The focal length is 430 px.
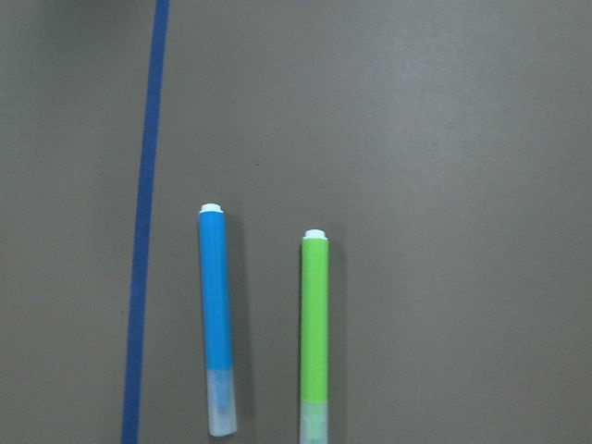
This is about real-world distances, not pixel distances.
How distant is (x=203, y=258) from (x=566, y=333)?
225 mm

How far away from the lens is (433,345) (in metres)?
0.259

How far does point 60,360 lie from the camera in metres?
0.265

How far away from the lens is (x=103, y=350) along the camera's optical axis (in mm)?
265

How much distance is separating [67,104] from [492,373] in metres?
0.332

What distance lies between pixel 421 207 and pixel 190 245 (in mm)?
152

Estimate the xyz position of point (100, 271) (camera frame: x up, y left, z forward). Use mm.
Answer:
(-33, 126, 276)

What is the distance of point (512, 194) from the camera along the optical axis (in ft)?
0.905

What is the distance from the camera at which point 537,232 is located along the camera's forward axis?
0.270 m

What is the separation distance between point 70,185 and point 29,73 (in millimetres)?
95

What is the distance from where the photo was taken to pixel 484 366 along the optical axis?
255mm

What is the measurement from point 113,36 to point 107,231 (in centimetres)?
14.6

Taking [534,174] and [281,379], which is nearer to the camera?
[281,379]

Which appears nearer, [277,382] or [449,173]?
[277,382]

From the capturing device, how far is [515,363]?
0.255 m

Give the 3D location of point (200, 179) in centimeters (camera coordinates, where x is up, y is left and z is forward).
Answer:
(2.7, 6.4, 28.6)

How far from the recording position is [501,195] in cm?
27.6

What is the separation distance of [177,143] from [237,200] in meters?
0.059

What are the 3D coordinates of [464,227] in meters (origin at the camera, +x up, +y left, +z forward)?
(-0.004, -0.108, 0.273)

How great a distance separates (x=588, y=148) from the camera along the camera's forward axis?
0.919ft

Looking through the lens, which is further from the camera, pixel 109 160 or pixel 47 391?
pixel 109 160
